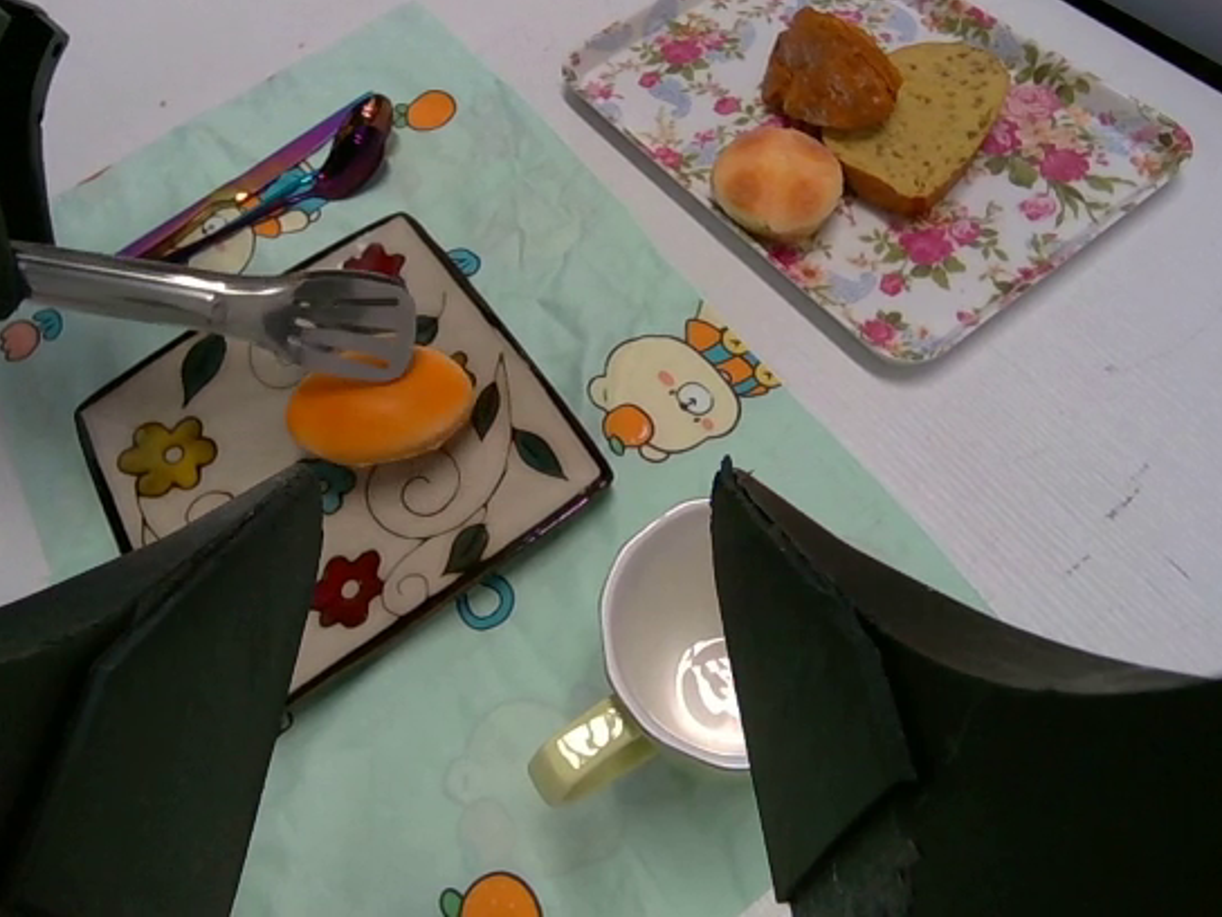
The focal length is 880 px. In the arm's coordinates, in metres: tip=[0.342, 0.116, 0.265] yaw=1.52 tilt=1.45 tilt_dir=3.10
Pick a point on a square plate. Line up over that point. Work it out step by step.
Square plate: at (1074, 153)
Where the gripper would land: (595, 697)
Error right in the image ≈ 0.256 m
Error up in the image ≈ 0.288 m
Image right, in the arm's axes = (cos(yaw), sin(yaw)) = (cos(1.52), sin(1.52)) = (0.051, 0.999)
Image up, in the arm's axes = (-sin(yaw), cos(yaw)) = (-0.999, 0.051)
Move = error right × image right + error up × image up = 0.256 × (0.051, 0.999) + 0.288 × (-0.999, 0.051) = (-0.275, 0.270) m
Goal = tip + move = (0.342, 0.116) + (-0.275, 0.270) = (0.067, 0.386) m
Length of the move = √((-0.275)² + 0.270²) = 0.385 m
Lined up before the move (within 0.02 m)? 0.385 ≥ 0.02, so no
